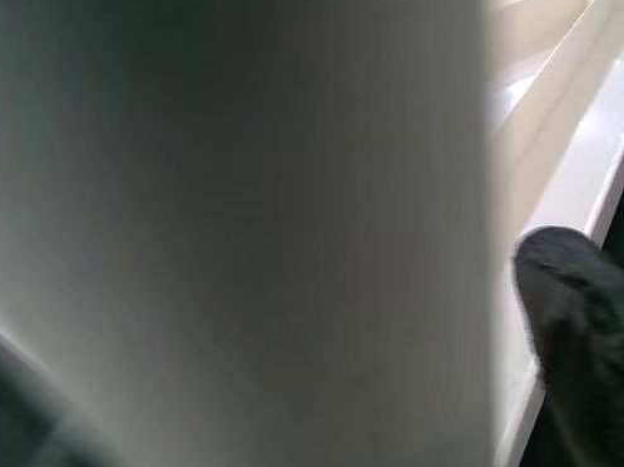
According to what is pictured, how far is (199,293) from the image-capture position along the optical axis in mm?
83

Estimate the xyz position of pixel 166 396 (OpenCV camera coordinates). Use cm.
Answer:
(-2.6, 3.0, 9.7)

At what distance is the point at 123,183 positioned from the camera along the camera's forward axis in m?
0.07

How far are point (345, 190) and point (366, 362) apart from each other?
3.2 centimetres

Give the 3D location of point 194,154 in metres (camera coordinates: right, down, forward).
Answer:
(-0.015, -0.010, 0.068)

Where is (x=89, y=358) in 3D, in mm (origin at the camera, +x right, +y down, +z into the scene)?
(-52, 29, 126)

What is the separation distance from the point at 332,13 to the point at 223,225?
0.04m

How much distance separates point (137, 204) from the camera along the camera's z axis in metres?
0.08

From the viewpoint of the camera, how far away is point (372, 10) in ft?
0.30

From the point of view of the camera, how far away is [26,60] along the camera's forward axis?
0.07 metres

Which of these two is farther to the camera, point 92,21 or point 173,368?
point 173,368

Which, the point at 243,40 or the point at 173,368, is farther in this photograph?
the point at 173,368

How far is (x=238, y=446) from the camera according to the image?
10.5cm

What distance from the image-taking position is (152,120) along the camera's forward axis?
6.8 centimetres

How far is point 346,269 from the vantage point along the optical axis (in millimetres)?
75

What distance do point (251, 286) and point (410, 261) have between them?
3.5 cm

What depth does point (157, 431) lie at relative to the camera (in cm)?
10.7
